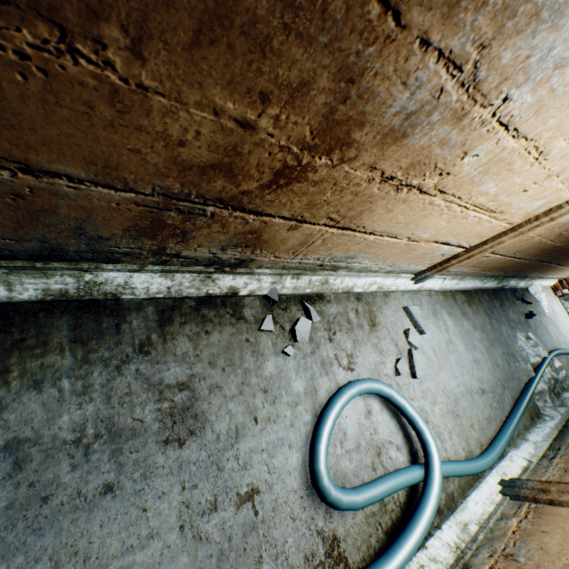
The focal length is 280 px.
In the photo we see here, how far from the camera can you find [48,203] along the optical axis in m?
0.77

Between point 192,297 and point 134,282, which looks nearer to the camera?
point 134,282

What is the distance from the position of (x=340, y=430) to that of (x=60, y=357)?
4.57ft

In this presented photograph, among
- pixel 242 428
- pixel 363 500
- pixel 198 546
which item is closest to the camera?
pixel 198 546

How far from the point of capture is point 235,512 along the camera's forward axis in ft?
3.83

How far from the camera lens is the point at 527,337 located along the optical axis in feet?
12.4

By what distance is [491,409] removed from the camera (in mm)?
2631

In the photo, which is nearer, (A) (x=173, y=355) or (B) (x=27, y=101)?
(B) (x=27, y=101)

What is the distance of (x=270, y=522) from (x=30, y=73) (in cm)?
162

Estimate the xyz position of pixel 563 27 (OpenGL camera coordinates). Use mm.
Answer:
(647, 597, -660)

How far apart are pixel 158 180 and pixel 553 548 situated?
246cm

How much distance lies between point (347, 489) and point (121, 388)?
1.16 metres

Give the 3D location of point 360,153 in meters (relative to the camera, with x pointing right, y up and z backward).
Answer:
(0.24, 0.41, -0.89)

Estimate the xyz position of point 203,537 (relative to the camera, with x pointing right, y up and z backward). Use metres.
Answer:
(-0.31, -0.96, -1.08)

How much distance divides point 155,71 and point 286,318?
1361 mm

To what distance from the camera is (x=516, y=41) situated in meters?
0.66

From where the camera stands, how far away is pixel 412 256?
2006mm

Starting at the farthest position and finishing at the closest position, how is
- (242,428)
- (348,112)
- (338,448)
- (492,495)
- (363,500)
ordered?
(492,495) > (338,448) > (363,500) > (242,428) > (348,112)

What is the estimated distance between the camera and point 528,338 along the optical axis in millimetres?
3773

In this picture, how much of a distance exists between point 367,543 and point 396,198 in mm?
1684

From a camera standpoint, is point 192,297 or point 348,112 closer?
point 348,112

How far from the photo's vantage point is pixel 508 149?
1.07 metres

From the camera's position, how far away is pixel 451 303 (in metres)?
3.06
